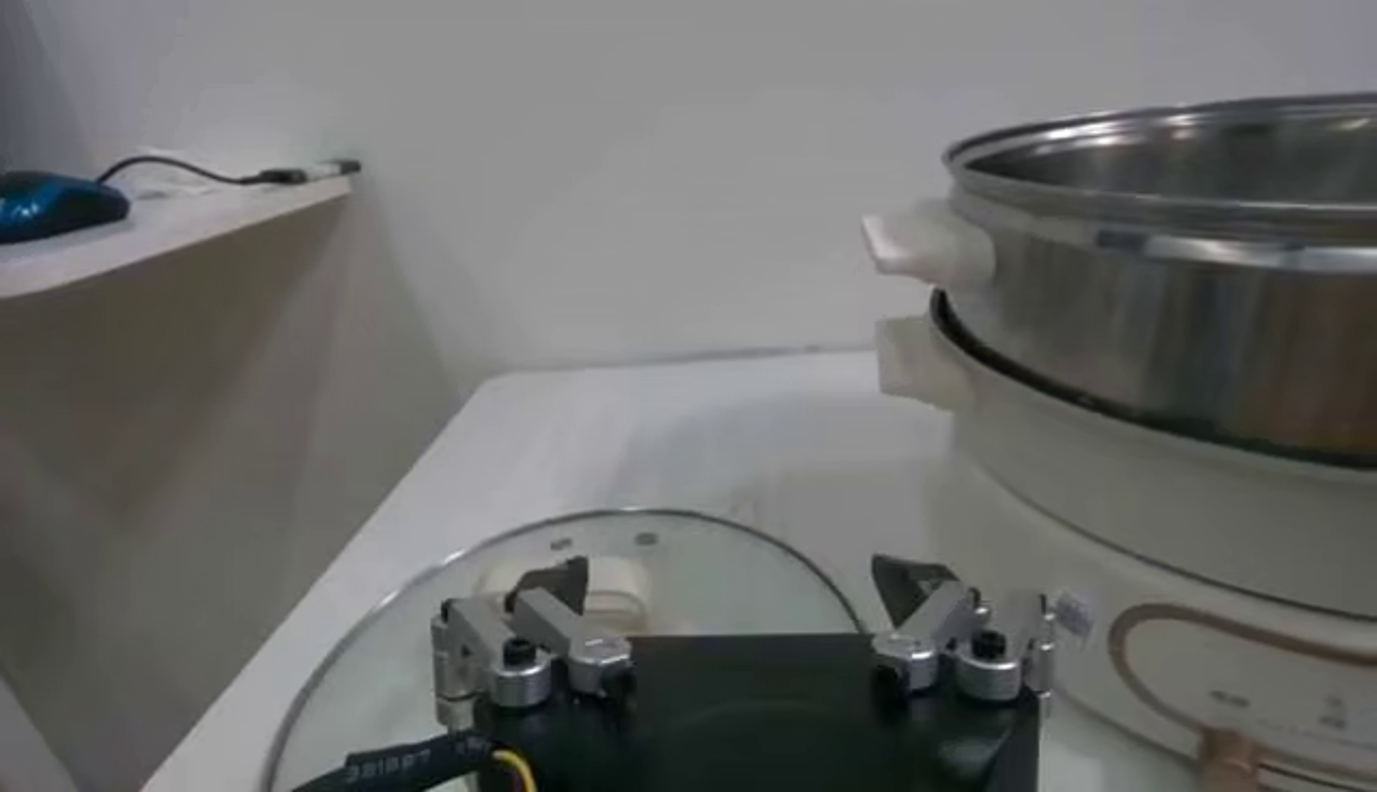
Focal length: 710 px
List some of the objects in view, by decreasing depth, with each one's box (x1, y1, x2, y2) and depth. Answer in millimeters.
- white wall shelf: [0, 176, 351, 299], 461 mm
- blue computer mouse: [0, 172, 129, 243], 432 mm
- glass pot lid: [262, 510, 863, 792], 414 mm
- white electric cooker: [878, 297, 1377, 792], 244 mm
- stainless steel steamer pot: [865, 95, 1377, 467], 199 mm

